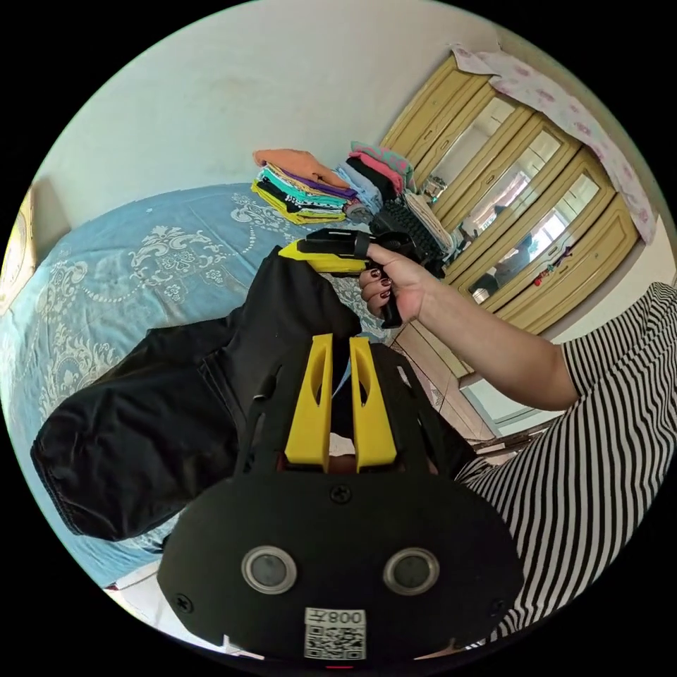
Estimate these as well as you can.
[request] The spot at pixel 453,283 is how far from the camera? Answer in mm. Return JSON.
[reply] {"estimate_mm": 1678}
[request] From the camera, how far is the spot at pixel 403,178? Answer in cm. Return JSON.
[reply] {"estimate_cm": 107.7}
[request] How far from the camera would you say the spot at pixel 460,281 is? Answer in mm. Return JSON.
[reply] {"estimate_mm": 1644}
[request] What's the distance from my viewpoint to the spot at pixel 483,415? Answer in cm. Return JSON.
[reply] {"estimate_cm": 207.0}
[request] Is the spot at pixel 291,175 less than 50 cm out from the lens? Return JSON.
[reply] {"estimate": false}
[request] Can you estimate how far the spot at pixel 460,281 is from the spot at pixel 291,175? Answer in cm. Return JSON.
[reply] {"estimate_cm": 166.0}
